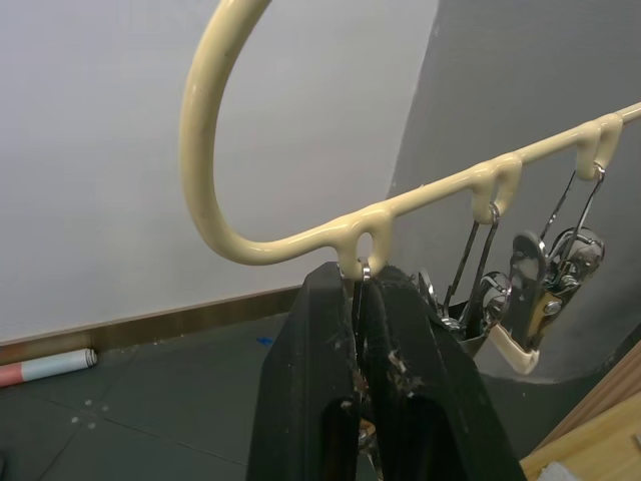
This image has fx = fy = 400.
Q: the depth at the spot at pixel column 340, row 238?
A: 0.086 metres
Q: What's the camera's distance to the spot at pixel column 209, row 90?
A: 0.062 metres
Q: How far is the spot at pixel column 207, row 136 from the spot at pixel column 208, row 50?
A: 0.013 metres
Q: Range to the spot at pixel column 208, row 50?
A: 0.061 metres
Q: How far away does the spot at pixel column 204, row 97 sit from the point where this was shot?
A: 0.063 metres
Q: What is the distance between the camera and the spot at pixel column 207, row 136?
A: 0.065 metres
